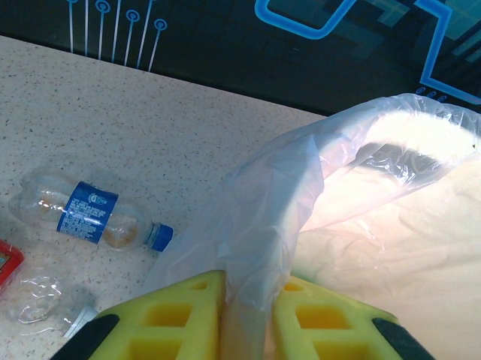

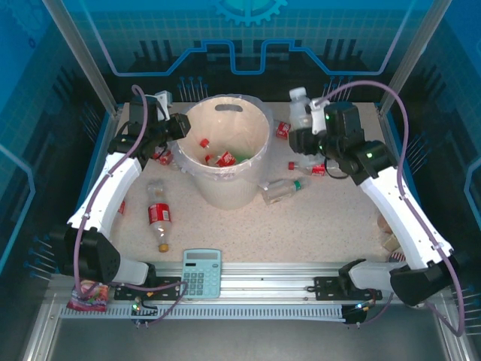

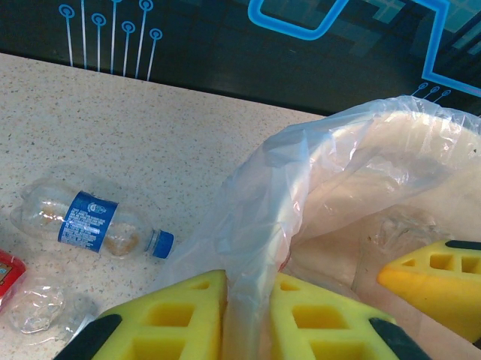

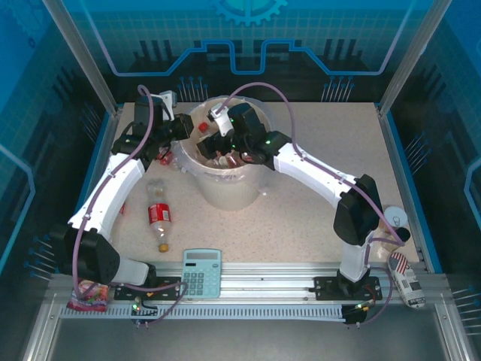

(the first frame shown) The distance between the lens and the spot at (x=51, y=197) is 286 mm.
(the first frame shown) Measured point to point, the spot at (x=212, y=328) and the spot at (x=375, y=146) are 135 mm apart.
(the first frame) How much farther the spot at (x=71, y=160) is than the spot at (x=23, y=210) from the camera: 67 mm.
